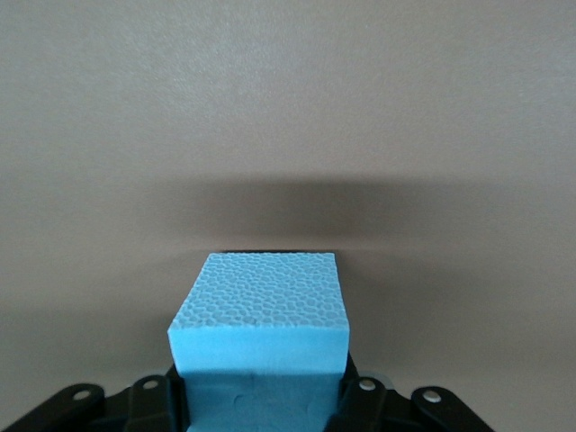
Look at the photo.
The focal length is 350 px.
Query: Estimate how far from the lens the blue block located at column 259, row 337 is. Roughly is fine. Spell it out.
Result: eleven centimetres
Query: Which is the more distant of the spot at pixel column 60, row 328 and the spot at pixel column 117, row 15?
Result: the spot at pixel column 60, row 328
Query: Distance of the spot at pixel column 328, row 312 from the lens? Roughly is fine. Spell it out.
Result: twelve centimetres
Query: Find the distance between the spot at pixel column 373, row 116 and the camera. Roughly is fine. Spell it out.
Result: sixteen centimetres
Query: How far off is the spot at pixel column 72, row 157 from whoever took this picture? Roughly is fine. Spell it out.
Result: fifteen centimetres
Query: Is it the spot at pixel column 211, row 51 or the spot at pixel column 42, row 287 that's closer to the camera?
Result: the spot at pixel column 211, row 51
Query: Please determine how far apart the blue block located at column 259, row 337 and the spot at pixel column 211, row 51 are. Roughly is fine. Spell it out.
Result: twelve centimetres
